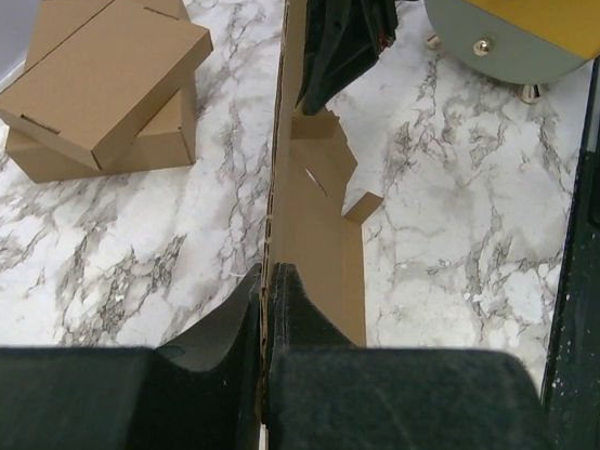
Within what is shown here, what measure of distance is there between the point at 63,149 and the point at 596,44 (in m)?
0.563

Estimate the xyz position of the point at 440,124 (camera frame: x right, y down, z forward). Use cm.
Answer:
(17.8, -12.7, 53.9)

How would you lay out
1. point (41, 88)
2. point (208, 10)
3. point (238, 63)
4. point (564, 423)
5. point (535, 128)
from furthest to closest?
point (208, 10)
point (238, 63)
point (535, 128)
point (41, 88)
point (564, 423)

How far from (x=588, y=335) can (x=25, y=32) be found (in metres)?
0.783

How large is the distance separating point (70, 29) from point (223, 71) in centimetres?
19.2

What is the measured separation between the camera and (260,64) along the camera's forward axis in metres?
0.586

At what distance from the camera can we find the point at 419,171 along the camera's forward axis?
1.650 feet

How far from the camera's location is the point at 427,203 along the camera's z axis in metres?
0.481

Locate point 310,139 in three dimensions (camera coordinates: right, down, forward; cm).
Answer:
(0.9, -7.8, 38.5)

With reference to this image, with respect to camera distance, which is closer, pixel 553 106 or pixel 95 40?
pixel 95 40

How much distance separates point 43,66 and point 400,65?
1.449ft

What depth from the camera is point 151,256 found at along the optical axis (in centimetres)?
44.0

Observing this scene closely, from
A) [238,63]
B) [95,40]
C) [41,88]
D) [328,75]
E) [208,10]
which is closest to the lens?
[328,75]

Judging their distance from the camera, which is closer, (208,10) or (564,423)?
(564,423)

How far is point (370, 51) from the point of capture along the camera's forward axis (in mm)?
358

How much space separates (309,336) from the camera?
8.3 centimetres

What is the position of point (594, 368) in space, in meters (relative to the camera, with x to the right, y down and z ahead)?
(0.275, 0.134, 0.398)

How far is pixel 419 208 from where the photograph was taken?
478 millimetres

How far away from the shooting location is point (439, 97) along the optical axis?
562mm

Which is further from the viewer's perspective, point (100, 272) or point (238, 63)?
point (238, 63)

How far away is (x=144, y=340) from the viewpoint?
0.399m

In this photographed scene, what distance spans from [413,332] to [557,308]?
151mm

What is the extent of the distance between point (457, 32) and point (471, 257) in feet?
0.976
